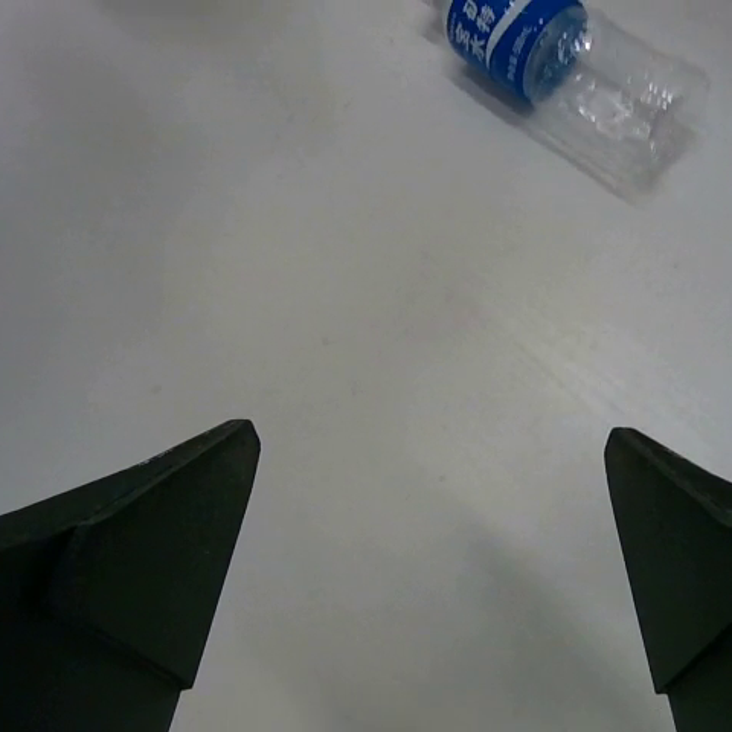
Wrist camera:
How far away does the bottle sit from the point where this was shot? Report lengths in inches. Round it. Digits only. 15
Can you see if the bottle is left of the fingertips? nope
